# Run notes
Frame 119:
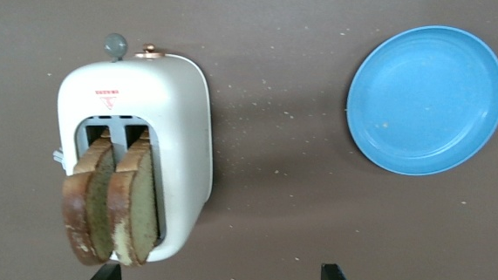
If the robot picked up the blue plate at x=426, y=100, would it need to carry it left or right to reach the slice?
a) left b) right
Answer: a) left
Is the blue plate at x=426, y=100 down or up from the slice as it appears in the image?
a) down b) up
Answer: b) up
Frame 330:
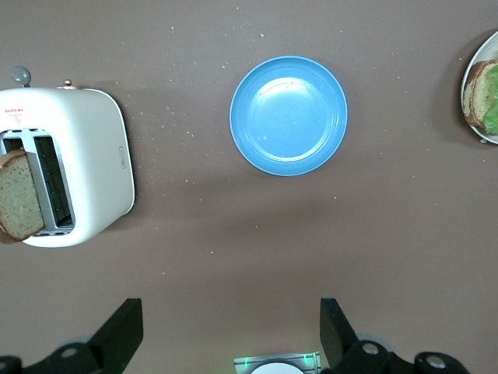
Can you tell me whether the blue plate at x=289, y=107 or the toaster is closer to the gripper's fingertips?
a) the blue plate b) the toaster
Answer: b) the toaster
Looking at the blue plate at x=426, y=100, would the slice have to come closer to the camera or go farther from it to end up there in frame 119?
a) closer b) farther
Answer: b) farther
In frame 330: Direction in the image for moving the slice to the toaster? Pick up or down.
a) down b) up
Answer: b) up
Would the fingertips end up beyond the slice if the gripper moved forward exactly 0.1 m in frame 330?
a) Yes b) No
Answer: b) No
